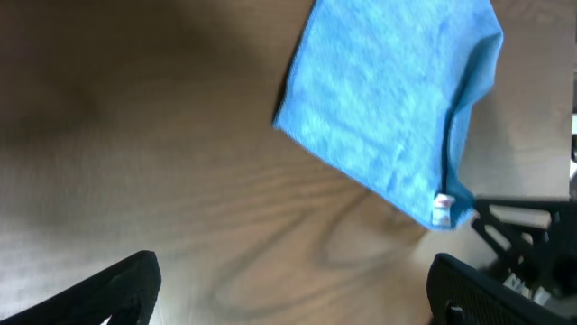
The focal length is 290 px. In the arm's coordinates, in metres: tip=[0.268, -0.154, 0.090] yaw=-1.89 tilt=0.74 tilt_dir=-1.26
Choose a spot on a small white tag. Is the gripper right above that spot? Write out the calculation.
Small white tag: at (442, 208)
Spot straight below the gripper: (187, 210)
Gap right in the image ≈ 0.285 m
Gap up in the image ≈ -0.027 m
Image right, in the arm's axes = (cos(yaw), sin(yaw)) = (cos(-1.89), sin(-1.89)) = (-0.314, -0.949)
Image up, in the arm's axes = (-sin(yaw), cos(yaw)) = (0.949, -0.314)
Move = gap right × image right + gap up × image up = 0.285 × (-0.314, -0.949) + (-0.027) × (0.949, -0.314) = (-0.115, -0.262) m
Target = tip + move = (0.268, -0.154) + (-0.115, -0.262) = (0.153, -0.416) m
Distance to move = √((-0.115)² + (-0.262)²) = 0.286 m
Lined up (within 0.02 m)? 0.286 ≥ 0.02, so no
